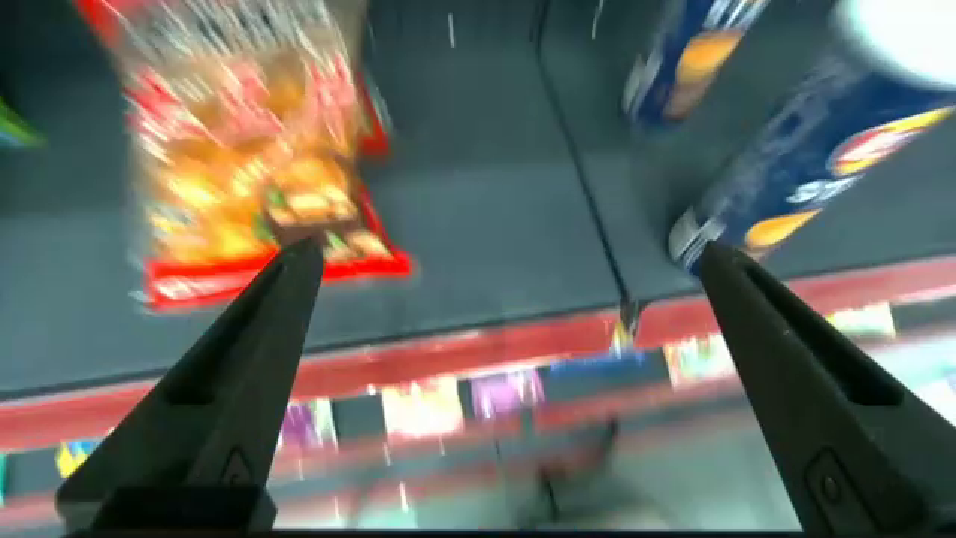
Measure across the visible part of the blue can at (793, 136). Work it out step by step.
Real size ≈ 18.5 cm
Edges: (671, 231), (909, 48)
Apparent size = √((909 − 671)² + (231 − 48)²) = 300 px
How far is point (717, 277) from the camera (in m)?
0.124
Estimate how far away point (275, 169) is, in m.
0.295
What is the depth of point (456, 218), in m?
0.381
